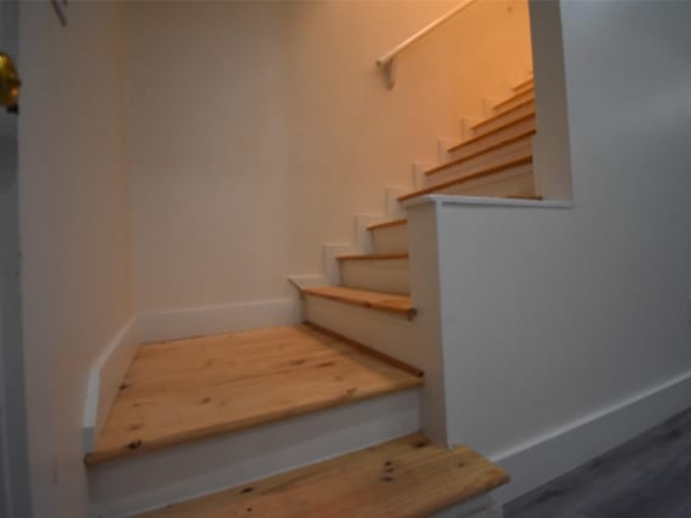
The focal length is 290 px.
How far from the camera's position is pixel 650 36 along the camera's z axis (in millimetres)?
1447

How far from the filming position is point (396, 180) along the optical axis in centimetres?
210

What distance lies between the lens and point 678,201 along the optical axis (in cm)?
151

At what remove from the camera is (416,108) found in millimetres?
2189

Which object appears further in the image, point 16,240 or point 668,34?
point 668,34

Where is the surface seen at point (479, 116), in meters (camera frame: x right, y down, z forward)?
(1.11, -1.18, 2.48)

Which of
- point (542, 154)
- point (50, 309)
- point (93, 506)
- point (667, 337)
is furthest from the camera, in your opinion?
point (667, 337)

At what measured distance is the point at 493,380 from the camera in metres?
0.89

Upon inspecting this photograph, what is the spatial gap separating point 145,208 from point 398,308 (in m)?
1.32

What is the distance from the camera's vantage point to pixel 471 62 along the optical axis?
244 cm

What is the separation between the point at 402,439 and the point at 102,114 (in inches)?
54.3

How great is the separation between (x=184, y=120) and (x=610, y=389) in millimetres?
2265

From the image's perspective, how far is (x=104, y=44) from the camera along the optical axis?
97 centimetres

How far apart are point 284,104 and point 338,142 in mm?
393

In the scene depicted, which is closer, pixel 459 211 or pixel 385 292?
pixel 459 211

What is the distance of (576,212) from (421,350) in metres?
0.80

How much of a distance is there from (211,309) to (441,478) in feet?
4.16

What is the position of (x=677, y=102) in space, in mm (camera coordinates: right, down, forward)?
(1641, -779, 1540)

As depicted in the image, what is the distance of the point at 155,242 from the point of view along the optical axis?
55.6 inches

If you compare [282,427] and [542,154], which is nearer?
[282,427]

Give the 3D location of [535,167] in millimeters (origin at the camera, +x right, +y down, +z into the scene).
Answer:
(747, -361, 1195)

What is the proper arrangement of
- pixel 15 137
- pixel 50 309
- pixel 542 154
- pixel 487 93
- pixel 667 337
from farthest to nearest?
pixel 487 93, pixel 667 337, pixel 542 154, pixel 50 309, pixel 15 137

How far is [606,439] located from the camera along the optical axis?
3.75 feet
